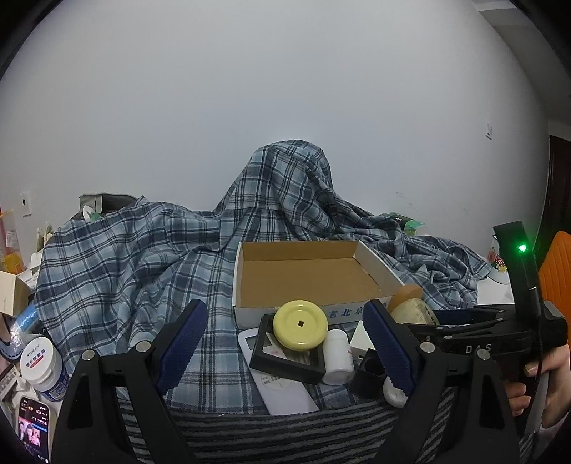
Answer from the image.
What's the depth to the point at x=263, y=212? No need to be exact. -> About 435 mm.
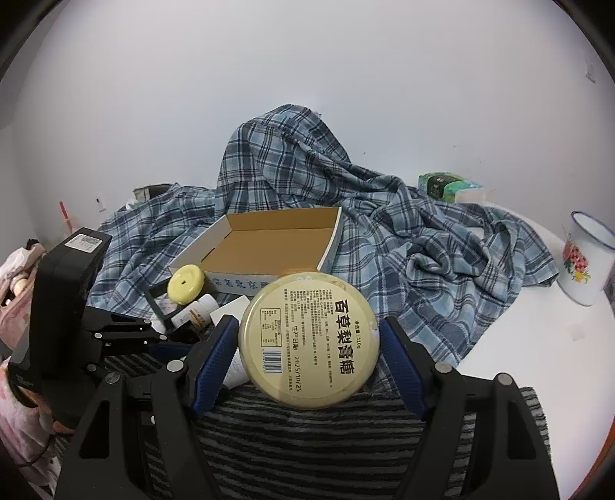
What's the depth to the point at x=399, y=233? No need to be exact. -> About 350 mm.
